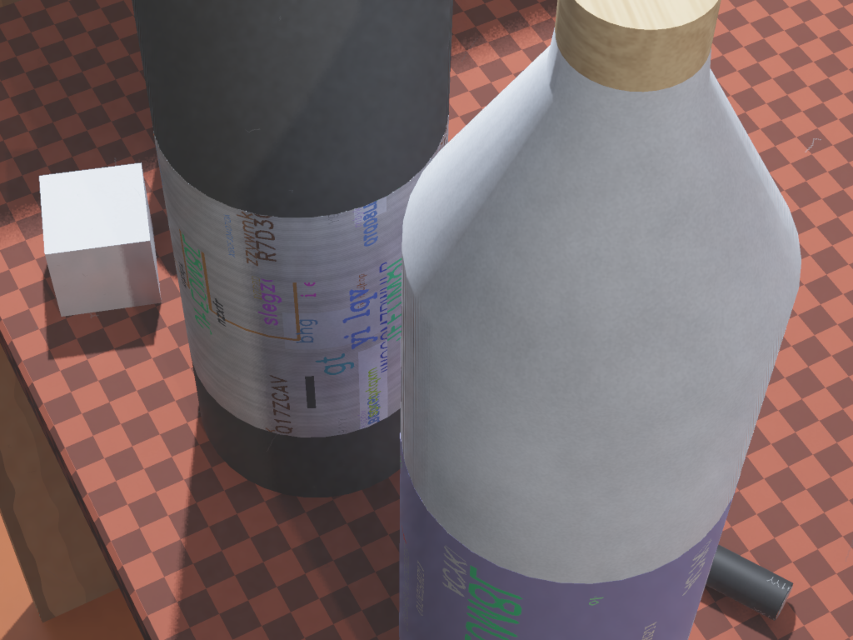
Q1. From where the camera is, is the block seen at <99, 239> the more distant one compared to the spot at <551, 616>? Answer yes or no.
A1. yes

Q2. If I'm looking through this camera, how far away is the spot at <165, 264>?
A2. 0.665 metres

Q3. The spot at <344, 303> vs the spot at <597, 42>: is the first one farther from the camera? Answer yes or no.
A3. yes

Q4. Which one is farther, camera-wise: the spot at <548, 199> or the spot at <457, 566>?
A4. the spot at <457, 566>

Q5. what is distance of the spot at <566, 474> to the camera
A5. 0.373 metres

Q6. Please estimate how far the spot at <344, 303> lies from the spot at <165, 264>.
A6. 0.170 metres

